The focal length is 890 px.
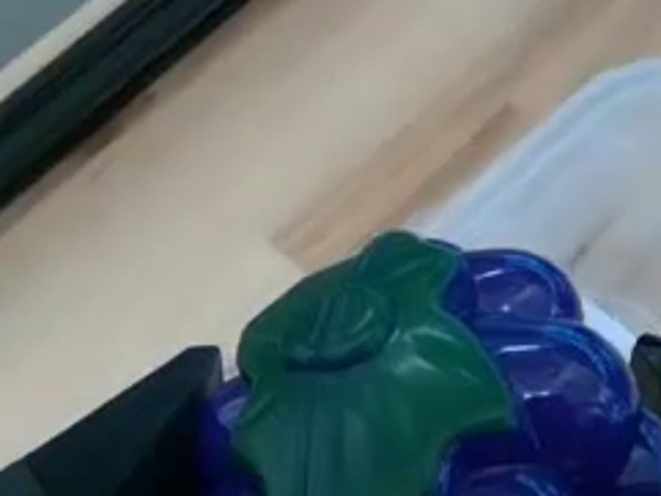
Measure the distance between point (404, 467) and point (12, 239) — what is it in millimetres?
245

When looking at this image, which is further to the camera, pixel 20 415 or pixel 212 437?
pixel 20 415

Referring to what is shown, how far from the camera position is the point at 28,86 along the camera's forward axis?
0.293 meters

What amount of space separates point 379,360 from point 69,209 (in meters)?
0.234

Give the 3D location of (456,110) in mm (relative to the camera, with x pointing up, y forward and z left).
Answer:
(46, 295, -42)

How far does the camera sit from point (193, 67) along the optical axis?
1.015ft

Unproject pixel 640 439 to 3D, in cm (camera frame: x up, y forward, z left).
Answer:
(-1.8, 8.3, -2.9)

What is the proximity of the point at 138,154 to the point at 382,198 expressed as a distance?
0.274 feet

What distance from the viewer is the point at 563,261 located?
0.893ft

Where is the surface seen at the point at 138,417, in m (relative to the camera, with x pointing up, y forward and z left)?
(-0.016, 0.085, 0.018)

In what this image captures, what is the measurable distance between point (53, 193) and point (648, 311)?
193mm

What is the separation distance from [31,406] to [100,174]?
79mm

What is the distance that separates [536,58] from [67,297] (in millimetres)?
174

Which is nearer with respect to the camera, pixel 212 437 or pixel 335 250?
pixel 212 437

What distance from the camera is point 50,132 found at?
29.2 cm

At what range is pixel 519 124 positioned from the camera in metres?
0.292

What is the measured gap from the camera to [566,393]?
78 mm

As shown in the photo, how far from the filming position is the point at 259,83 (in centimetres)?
30.5

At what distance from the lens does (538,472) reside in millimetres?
76

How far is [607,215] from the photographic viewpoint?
10.91 inches
